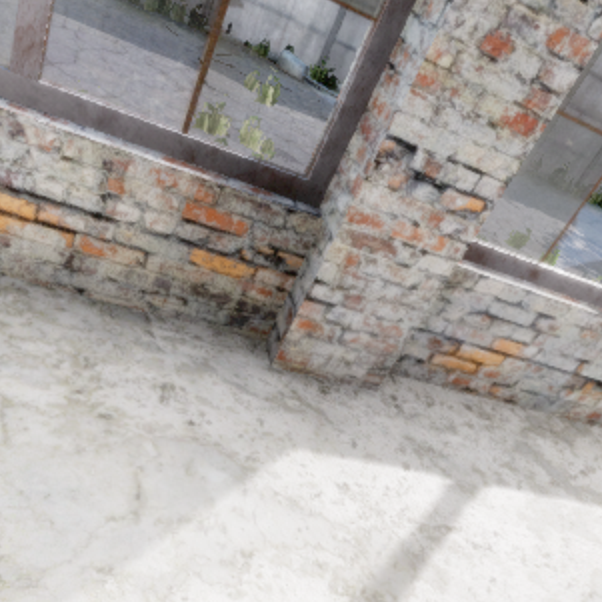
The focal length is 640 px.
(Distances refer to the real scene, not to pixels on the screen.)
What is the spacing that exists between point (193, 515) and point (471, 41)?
1.94 m

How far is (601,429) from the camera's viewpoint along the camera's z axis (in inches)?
162

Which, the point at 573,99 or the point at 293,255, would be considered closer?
the point at 293,255

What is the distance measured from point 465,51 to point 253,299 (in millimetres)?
1347

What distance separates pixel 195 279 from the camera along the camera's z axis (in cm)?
300

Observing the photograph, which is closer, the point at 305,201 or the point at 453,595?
the point at 453,595

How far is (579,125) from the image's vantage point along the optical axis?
19609mm

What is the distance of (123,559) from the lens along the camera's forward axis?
1840 millimetres

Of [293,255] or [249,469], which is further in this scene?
[293,255]

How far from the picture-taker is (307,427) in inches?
110

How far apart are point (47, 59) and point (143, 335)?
26.4 ft

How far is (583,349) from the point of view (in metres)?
3.71

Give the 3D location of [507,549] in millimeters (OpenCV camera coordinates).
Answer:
(892, 1087, 2666)

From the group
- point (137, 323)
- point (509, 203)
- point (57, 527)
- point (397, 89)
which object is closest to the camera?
point (57, 527)

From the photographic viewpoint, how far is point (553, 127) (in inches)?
717

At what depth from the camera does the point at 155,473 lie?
7.20ft

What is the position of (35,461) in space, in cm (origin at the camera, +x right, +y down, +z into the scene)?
(-88, 53, 202)

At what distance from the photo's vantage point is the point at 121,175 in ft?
8.81

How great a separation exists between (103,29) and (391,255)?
11142mm

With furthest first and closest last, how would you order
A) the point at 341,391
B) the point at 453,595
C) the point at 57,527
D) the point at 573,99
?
the point at 573,99 > the point at 341,391 > the point at 453,595 > the point at 57,527

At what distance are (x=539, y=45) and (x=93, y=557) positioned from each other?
7.71 ft

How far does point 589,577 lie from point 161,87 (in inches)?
390

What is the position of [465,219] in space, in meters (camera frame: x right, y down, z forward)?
(0.70, -0.32, 2.87)
